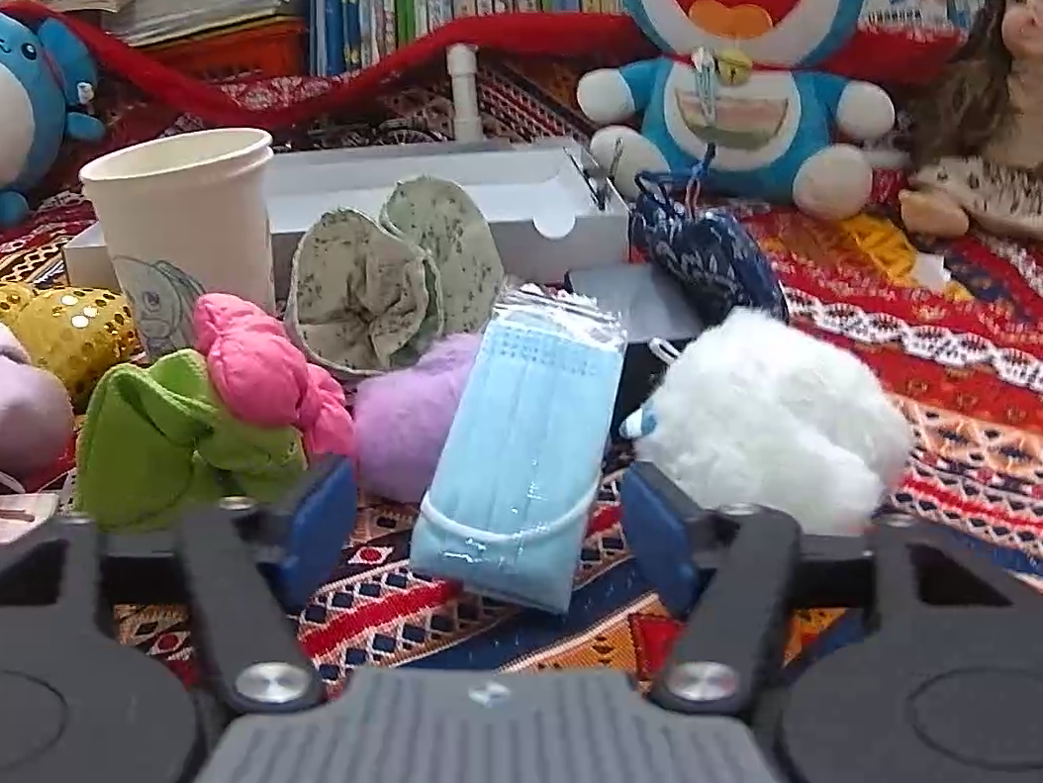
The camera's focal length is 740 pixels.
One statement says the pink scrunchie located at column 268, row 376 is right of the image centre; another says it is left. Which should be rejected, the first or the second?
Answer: the first
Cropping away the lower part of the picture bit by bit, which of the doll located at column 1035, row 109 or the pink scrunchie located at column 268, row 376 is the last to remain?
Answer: the doll
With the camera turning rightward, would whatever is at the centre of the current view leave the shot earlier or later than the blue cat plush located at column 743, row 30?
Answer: earlier
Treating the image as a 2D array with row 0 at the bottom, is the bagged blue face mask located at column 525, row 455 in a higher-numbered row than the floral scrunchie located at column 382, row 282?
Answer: no
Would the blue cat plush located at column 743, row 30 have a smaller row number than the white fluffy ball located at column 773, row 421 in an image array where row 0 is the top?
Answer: yes
